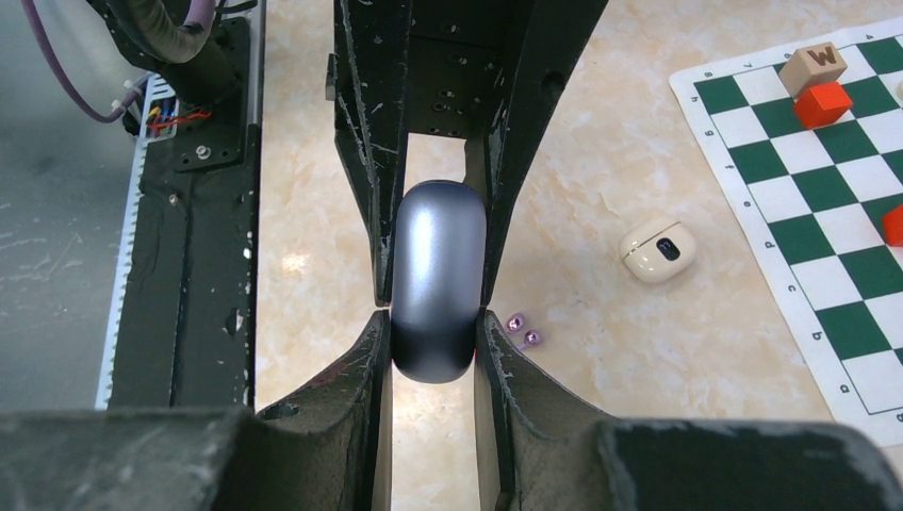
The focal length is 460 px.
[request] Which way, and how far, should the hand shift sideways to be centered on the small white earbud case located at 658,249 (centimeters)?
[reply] Right by 15.9 cm.
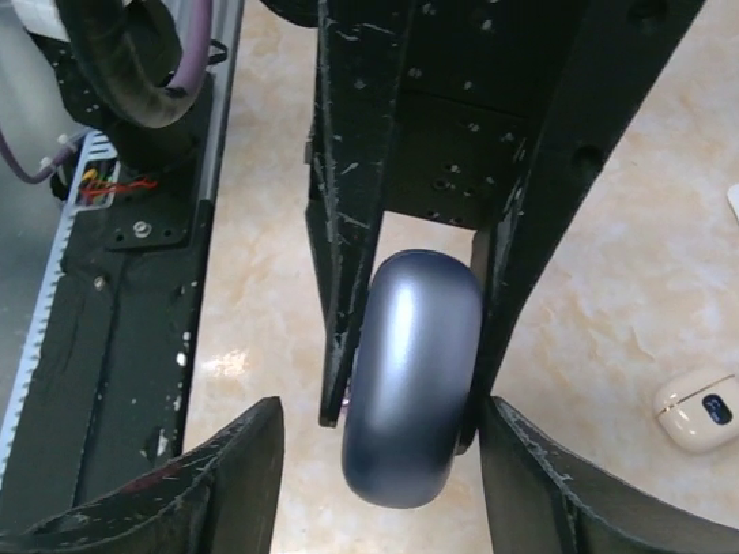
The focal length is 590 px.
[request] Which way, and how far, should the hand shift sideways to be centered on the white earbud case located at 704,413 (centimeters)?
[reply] Right by 18.3 cm.
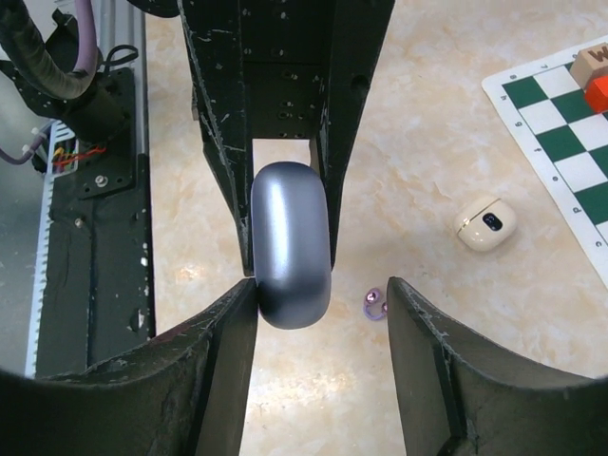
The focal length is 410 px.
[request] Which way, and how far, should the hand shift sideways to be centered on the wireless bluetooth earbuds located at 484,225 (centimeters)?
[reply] Right by 14.0 cm.
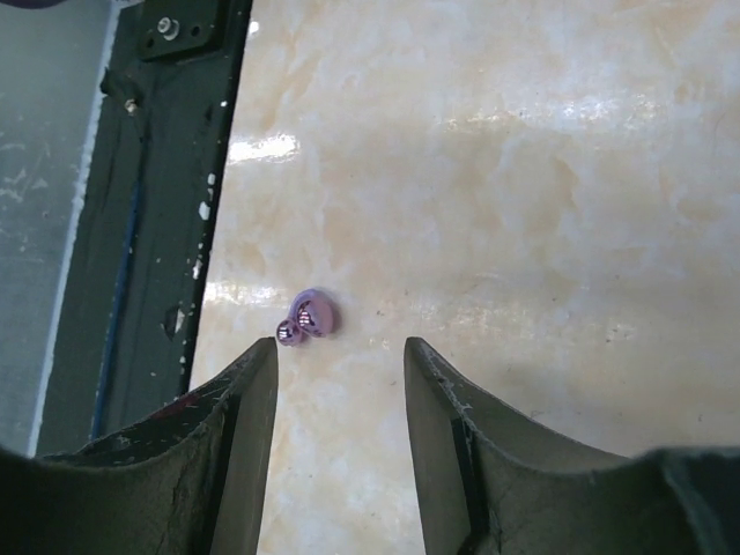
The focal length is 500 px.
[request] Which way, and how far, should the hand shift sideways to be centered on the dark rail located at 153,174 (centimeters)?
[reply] Left by 11.9 cm.
